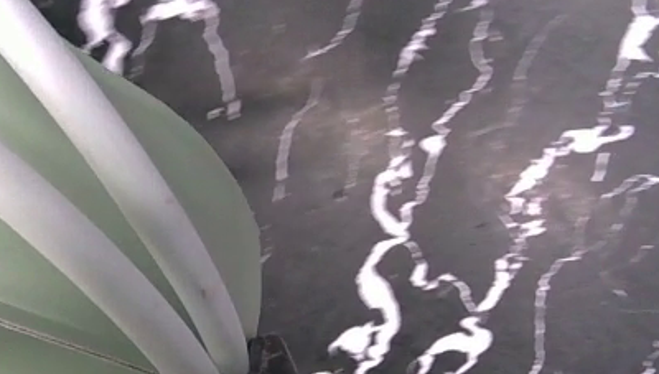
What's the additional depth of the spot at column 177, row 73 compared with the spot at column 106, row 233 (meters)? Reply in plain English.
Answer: 0.19 meters.
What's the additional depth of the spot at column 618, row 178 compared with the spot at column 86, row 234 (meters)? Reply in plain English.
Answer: 0.19 meters.
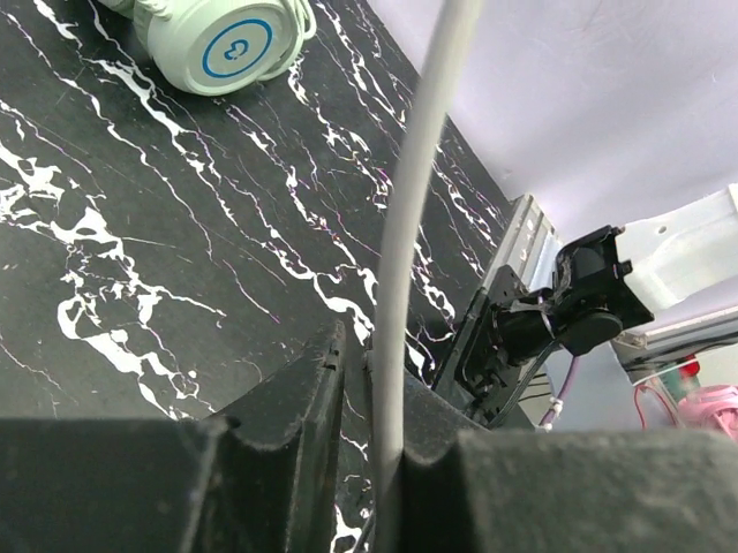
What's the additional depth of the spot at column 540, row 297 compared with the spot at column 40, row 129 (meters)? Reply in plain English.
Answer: 0.21 meters.
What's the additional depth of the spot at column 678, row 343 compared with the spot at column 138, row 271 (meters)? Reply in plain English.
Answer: 0.44 meters.
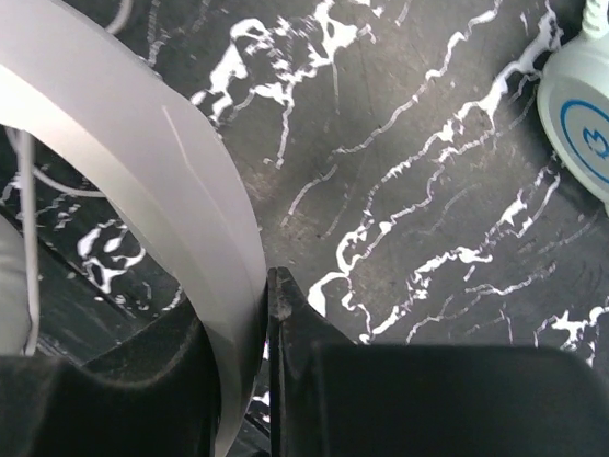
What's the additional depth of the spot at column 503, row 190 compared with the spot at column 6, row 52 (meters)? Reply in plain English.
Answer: 0.23 meters.
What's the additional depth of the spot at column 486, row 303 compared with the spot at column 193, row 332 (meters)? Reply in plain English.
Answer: 0.24 meters.
